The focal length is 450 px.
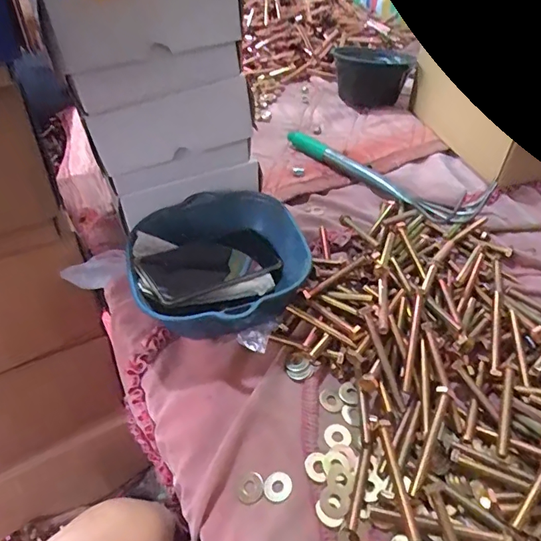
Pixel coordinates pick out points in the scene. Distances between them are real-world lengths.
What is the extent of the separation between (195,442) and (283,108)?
0.66 meters

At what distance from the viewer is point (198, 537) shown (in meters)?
0.37

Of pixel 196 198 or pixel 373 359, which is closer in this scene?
pixel 373 359

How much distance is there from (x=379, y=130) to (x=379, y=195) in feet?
0.63

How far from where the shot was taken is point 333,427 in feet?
1.40

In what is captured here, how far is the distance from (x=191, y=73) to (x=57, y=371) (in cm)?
42.1

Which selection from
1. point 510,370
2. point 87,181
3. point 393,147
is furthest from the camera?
point 393,147

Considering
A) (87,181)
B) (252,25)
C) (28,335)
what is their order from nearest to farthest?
(28,335)
(87,181)
(252,25)

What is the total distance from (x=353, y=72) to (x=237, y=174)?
1.392 ft

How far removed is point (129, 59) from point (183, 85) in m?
0.06

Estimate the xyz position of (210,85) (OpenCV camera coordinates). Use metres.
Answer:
(-0.064, -0.196, 0.477)

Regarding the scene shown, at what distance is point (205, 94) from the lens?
1.570ft

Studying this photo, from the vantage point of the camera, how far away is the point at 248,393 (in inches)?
17.21

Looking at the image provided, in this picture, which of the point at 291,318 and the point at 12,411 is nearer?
the point at 291,318

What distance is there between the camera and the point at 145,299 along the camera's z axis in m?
0.48

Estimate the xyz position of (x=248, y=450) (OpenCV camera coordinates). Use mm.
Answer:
(-20, 165, 412)

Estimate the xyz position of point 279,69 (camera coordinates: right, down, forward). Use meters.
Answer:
(0.020, -0.437, 0.978)

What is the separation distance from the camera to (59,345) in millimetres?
577

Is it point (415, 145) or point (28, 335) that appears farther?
point (415, 145)

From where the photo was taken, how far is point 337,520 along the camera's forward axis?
1.198ft

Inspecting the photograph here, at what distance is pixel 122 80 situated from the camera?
0.43 meters

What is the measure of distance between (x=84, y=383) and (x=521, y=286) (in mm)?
599

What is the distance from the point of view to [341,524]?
0.36 m
